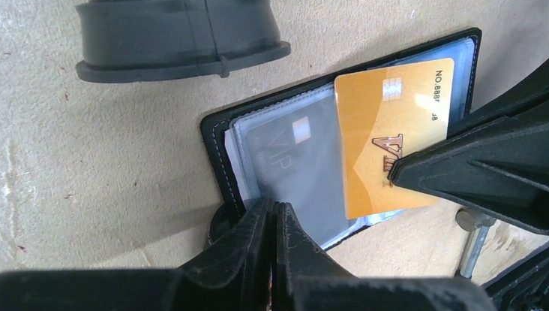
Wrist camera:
### Need depth of the orange credit card at (387, 128) from the camera. In m, please.
0.15

### Need depth of the point at (295, 263) from the camera. In m, please.
0.08

### Need depth of the point at (97, 245) from the camera. In m, please.
0.13

